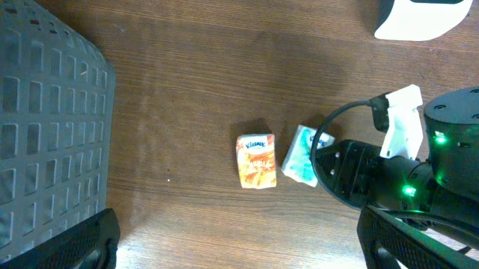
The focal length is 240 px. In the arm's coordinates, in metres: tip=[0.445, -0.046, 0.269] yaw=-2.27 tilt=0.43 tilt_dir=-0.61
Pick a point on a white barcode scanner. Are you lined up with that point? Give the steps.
White barcode scanner: at (415, 19)
Going straight down, the gripper lands at: (246, 154)
Offset right in the image ≈ 0.210 m
Offset up in the image ≈ 0.177 m
Image right, in the arm's axes = (cos(yaw), sin(yaw)) = (cos(-2.27), sin(-2.27)) = (-0.644, -0.765)
Image up, in the arm's axes = (-sin(yaw), cos(yaw)) = (0.765, -0.644)
Move = offset right × image right + offset up × image up = 0.210 × (-0.644, -0.765) + 0.177 × (0.765, -0.644) = (0.000, -0.275) m
Target = tip + move = (0.445, -0.046) + (0.000, -0.275) = (0.445, -0.321) m
Distance to move = √(0.000² + (-0.275)²) = 0.275 m
Lined up (within 0.02 m)? 0.275 ≥ 0.02, so no
